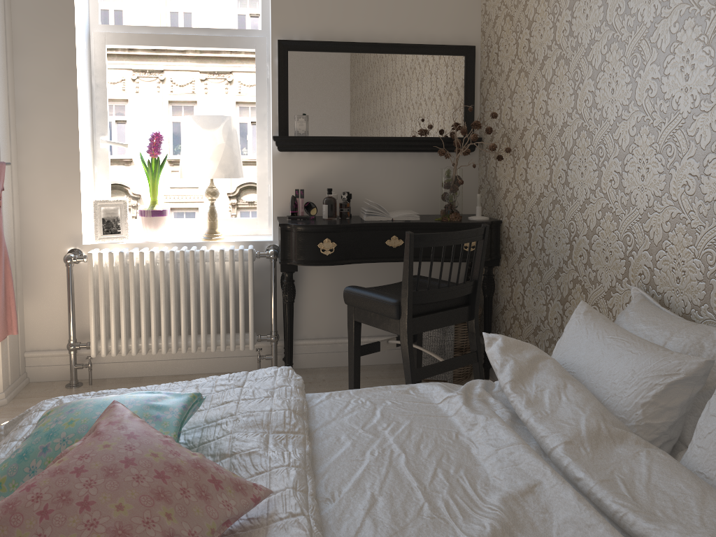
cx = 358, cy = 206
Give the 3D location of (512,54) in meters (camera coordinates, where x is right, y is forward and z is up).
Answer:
(0.73, 2.92, 0.72)

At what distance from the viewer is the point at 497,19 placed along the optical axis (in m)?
3.11

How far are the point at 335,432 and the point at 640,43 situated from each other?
58.5 inches

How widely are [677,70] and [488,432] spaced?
1156 mm

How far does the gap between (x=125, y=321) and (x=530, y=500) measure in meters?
2.37

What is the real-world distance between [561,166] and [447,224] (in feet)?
2.21

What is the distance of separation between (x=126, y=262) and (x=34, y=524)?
2271 millimetres

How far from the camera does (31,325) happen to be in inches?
122

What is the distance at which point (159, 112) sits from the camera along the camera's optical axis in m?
3.36

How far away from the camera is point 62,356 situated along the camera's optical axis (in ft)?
10.3

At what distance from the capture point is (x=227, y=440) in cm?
130

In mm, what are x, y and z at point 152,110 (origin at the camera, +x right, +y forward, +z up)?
(-1119, 3352, 519)

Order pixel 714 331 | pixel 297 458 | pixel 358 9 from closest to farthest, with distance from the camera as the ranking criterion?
pixel 297 458 < pixel 714 331 < pixel 358 9

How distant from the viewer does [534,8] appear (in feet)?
8.81

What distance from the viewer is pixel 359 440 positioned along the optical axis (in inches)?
56.1

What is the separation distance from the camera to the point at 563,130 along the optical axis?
2.44 m

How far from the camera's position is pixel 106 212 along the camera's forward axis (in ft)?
10.4

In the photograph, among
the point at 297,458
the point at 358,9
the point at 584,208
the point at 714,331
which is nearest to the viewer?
the point at 297,458

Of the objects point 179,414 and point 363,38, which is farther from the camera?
point 363,38

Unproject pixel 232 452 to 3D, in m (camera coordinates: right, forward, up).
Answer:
(-0.26, 1.26, -0.50)

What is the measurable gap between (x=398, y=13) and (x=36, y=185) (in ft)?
6.69

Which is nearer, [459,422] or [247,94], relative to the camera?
[459,422]
